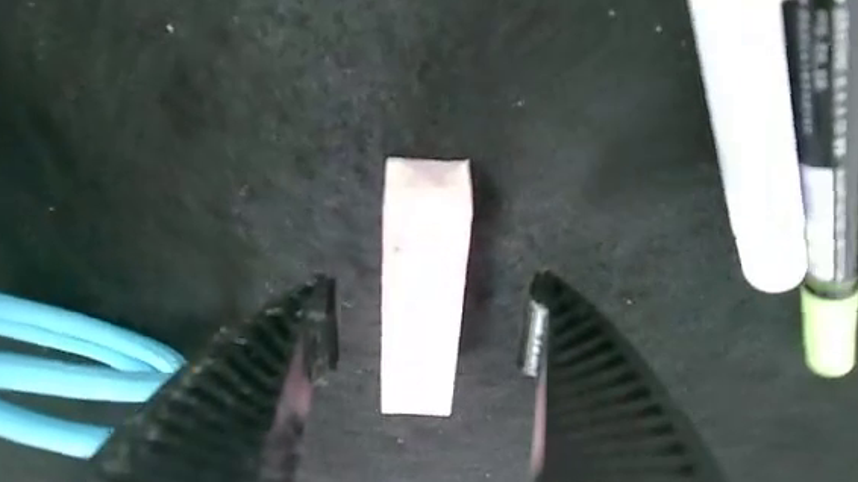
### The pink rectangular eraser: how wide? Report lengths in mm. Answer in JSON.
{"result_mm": 16}

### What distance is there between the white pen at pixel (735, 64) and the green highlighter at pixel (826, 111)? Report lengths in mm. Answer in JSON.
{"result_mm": 19}

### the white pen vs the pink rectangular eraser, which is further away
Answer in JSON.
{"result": "pink rectangular eraser"}

